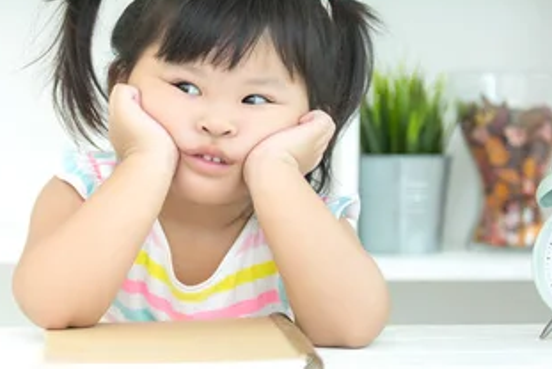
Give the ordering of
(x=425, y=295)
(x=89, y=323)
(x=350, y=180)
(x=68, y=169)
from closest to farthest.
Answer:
(x=89, y=323) < (x=68, y=169) < (x=350, y=180) < (x=425, y=295)

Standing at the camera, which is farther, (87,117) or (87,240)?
(87,117)

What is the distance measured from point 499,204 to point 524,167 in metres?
0.07

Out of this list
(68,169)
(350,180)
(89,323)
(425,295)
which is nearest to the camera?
(89,323)

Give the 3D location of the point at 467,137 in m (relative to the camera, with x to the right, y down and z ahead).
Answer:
(0.31, -0.08, 2.07)

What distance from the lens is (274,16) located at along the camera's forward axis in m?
1.19

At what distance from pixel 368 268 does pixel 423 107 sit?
93 centimetres

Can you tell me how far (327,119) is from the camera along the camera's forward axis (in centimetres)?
120

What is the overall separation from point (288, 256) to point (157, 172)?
139 mm

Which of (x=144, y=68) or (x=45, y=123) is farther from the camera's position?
(x=45, y=123)

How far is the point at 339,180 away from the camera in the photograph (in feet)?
6.34

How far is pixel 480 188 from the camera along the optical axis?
209cm

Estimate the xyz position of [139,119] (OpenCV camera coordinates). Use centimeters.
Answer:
(-12, -6, 116)

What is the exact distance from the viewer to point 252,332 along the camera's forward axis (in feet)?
3.16

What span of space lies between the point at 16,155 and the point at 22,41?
201 mm

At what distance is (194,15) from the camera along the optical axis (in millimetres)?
1177

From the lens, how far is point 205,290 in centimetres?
135

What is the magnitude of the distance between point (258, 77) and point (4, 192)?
117 cm

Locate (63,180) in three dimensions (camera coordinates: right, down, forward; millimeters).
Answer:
(-224, -4, 1329)

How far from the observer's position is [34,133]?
2.23 meters

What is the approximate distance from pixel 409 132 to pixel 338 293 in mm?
960

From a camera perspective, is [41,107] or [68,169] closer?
[68,169]

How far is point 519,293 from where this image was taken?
2.31 meters
